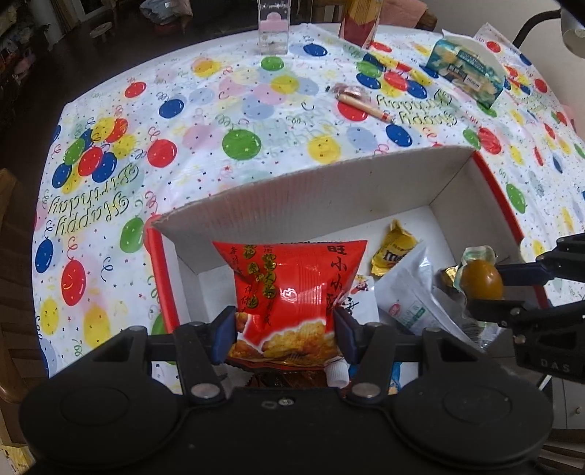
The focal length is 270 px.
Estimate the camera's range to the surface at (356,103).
It's 33.5 cm away.
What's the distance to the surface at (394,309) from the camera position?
About 22.1 cm from the camera.
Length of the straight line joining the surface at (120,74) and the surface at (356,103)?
About 43.7 cm, straight-line.
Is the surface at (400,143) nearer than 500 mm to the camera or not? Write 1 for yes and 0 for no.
1
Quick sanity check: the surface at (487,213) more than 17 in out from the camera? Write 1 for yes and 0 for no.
0
